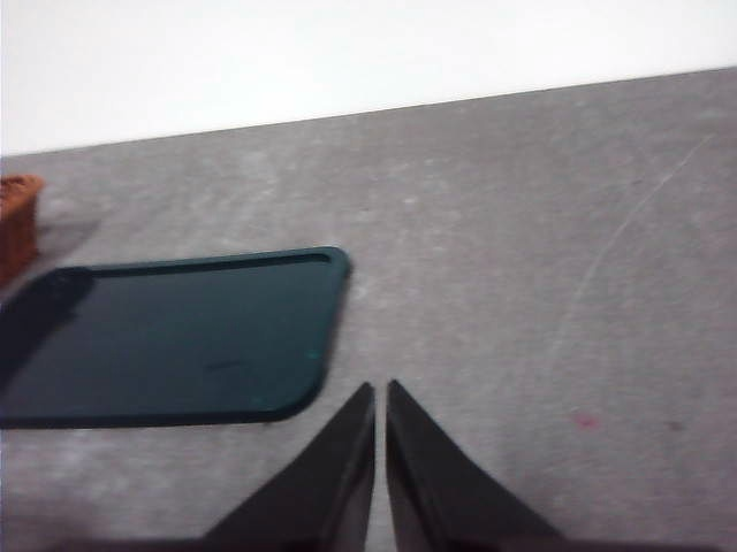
Along the gripper's pointing direction, the dark tray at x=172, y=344 lies ahead of the fingertips by 197 mm.
The lateral move that lines the hand up with the dark tray is 135 mm to the left.
